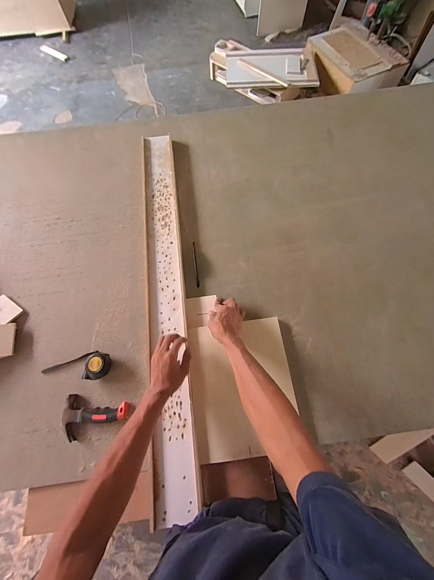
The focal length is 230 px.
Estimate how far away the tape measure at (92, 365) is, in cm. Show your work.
Opposite edges: (43, 374), (103, 352)
Real size parallel to the image plane ~ 16.8 cm
Size in the image = sqrt((103 - 43)**2 + (374 - 352)**2) = 64 px
Depth = focal length * real size / size in the image = 230 * 16.8 / 64 = 60.4 cm
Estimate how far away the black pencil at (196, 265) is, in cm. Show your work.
Opposite edges: (193, 241), (198, 288)
Real size parallel to the image plane ~ 14.8 cm
Size in the image = sqrt((198 - 193)**2 + (288 - 241)**2) = 47 px
Depth = focal length * real size / size in the image = 230 * 14.8 / 47 = 72.4 cm
